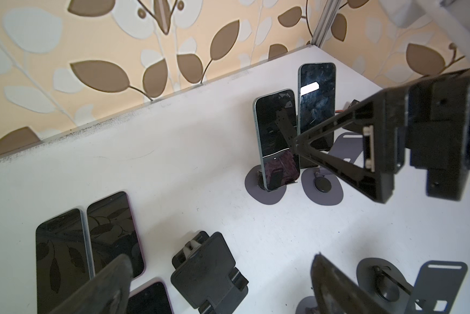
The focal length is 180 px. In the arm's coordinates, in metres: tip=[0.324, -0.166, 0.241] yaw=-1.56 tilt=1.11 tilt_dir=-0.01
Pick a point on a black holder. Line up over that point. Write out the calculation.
Black holder: at (207, 278)
Where the gripper would land: (216, 287)
Offset right in the image ≈ -0.011 m
Offset up in the image ≈ 0.007 m
Image right, in the arm's axes = (cos(yaw), sin(yaw)) = (cos(-1.56), sin(-1.56)) = (0.011, -1.000)
Image up, in the arm's axes = (-sin(yaw), cos(yaw)) = (1.000, 0.011)
Move = offset right × image right + offset up × image up = -0.011 × (0.011, -1.000) + 0.007 × (1.000, 0.011) = (0.007, 0.011) m
New position = tip + move = (0.324, -0.166) + (0.007, 0.011) = (0.331, -0.155) m
Length of the move = √(0.007² + 0.011²) = 0.013 m
Lined up before moving (within 0.02 m)? 0.013 < 0.02, so yes
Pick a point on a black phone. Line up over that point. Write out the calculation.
Black phone: at (113, 237)
Where the gripper would land: (216, 287)
Offset right in the image ≈ -0.175 m
Offset up in the image ≈ 0.071 m
Image right, in the arm's axes = (cos(yaw), sin(yaw)) = (cos(-1.56), sin(-1.56)) = (0.011, -1.000)
Image up, in the arm's axes = (-sin(yaw), cos(yaw)) = (1.000, 0.011)
Move = offset right × image right + offset up × image up = -0.175 × (0.011, -1.000) + 0.071 × (1.000, 0.011) = (0.069, 0.176) m
New position = tip + move = (0.324, -0.166) + (0.069, 0.176) = (0.393, 0.010) m
Length of the move = √(0.069² + 0.176²) = 0.189 m
Lined up before moving (within 0.02 m)? 0.189 ≥ 0.02, so no
